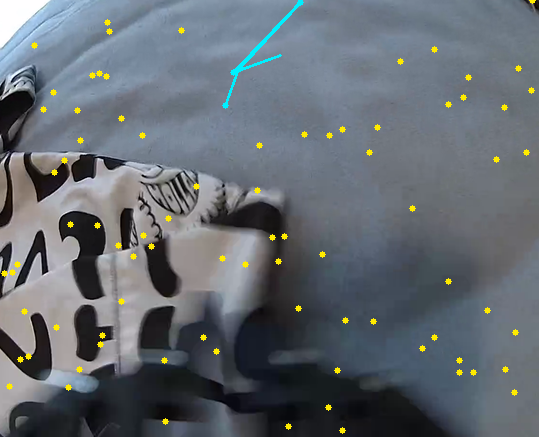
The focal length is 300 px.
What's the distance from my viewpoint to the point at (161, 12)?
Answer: 8.2 inches
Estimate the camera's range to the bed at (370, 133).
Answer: 4.6 inches
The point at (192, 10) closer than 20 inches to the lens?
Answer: yes
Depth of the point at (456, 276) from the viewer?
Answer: 3.5 inches
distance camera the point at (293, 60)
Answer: 5.7 inches
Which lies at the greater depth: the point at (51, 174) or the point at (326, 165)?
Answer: the point at (51, 174)
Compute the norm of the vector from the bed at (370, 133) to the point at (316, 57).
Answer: 2.3 inches
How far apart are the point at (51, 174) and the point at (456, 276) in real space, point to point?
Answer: 8.9 inches
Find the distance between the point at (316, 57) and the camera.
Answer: 5.6 inches
